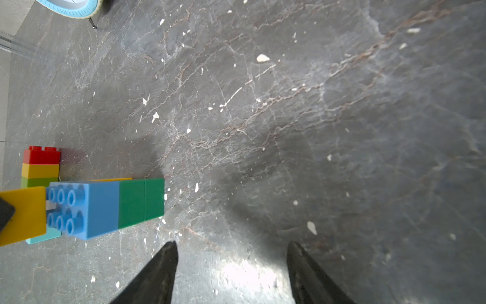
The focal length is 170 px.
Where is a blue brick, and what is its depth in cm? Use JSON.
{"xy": [83, 215], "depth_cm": 10.8}
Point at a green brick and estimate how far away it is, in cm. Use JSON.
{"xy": [154, 185], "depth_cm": 14.8}
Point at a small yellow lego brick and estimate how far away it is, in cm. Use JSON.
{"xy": [33, 171], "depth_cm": 24.1}
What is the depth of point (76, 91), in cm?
25.4
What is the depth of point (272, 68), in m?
0.114
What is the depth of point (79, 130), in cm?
24.1
